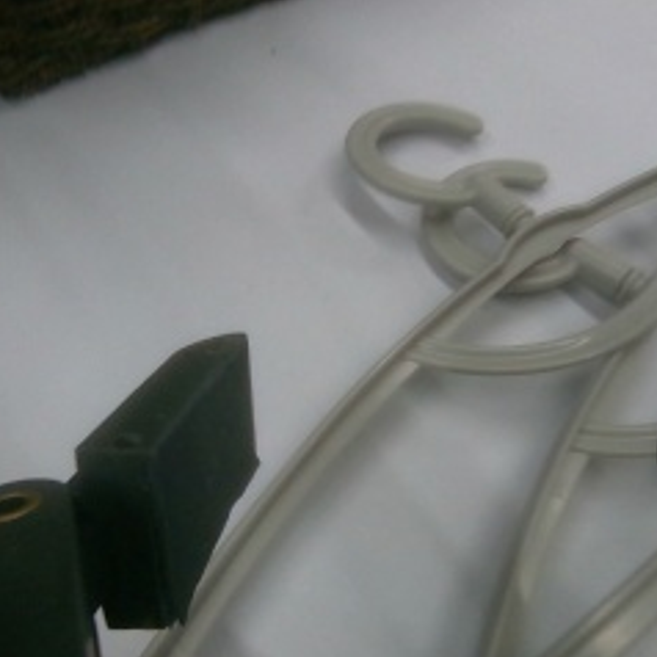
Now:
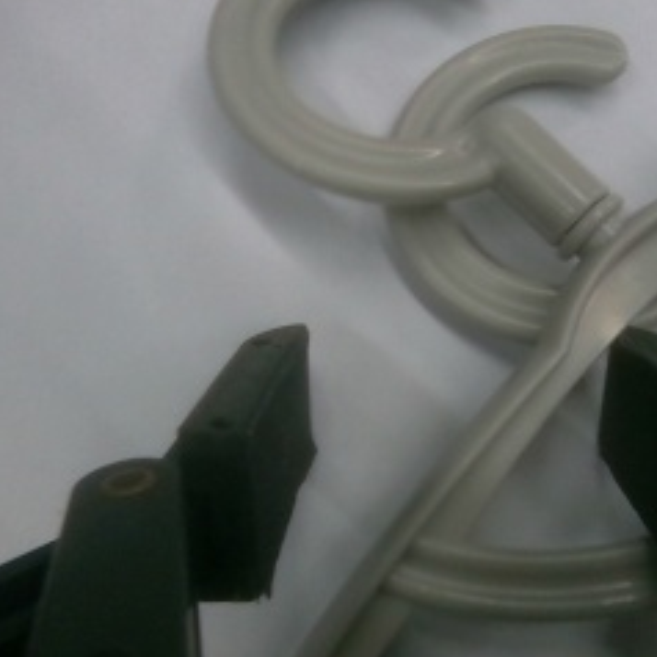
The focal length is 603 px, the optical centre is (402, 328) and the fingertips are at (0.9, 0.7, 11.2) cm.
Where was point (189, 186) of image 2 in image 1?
[322, 205]
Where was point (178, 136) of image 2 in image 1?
[320, 184]
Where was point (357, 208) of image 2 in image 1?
[408, 222]
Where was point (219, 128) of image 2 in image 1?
[342, 182]
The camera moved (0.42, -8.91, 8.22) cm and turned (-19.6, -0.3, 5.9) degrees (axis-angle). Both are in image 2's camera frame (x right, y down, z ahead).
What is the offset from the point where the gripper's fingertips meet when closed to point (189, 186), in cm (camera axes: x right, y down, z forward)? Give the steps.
Match in image 1: (322, 205)
Lens distortion: small
Without the rotation = (322, 205) rotated by (19.6, 0.3, -5.9) degrees = (289, -25)
Shift in y = -25 - 186 = -211 px
Pixels from centre = -25 - 328 = -353 px
Depth = (focal length · move down - pixels from centre · move ahead) / shift = (603 · (-8.91) - (-353) · 8.22) / (-211) = (-5372.73 - (-2901.66)) / (-211) = -2471.07 / (-211) = 11.7 cm
Right of the camera = (x - centre x) · depth / focal length = (189 - 402) · 11.7 / 603 = -4.1 cm
Down from the camera = (y - centre y) · depth / focal length = (186 - 328) · 11.7 / 603 = -2.8 cm
Offset = (right, down, depth) - fingertips = (-4.1, -2.8, 11.7) - (0.9, 0.7, 11.2) = (-5.0, -3.5, 0.5) cm
Between the fingers? no
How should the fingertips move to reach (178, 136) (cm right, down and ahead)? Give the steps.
Match in image 1: (320, 184)
Lens distortion: small
Without the rotation = (320, 184) rotated by (19.6, 0.3, -5.9) degrees = (282, -52)
Shift in y = -52 - 136 = -188 px
Pixels from centre = -52 - 328 = -380 px
Depth = (focal length · move down - pixels from centre · move ahead) / shift = (603 · (-8.91) - (-380) · 8.22) / (-188) = (-5372.73 - (-3123.6)) / (-188) = -2249.13 / (-188) = 12.0 cm
Right of the camera = (x - centre x) · depth / focal length = (178 - 402) · 12.0 / 603 = -4.5 cm
Down from the camera = (y - centre y) · depth / focal length = (136 - 328) · 12.0 / 603 = -3.8 cm
Offset = (right, down, depth) - fingertips = (-4.5, -3.8, 12.0) - (0.9, 0.7, 11.2) = (-5.4, -4.5, 0.8) cm
Between the fingers? no
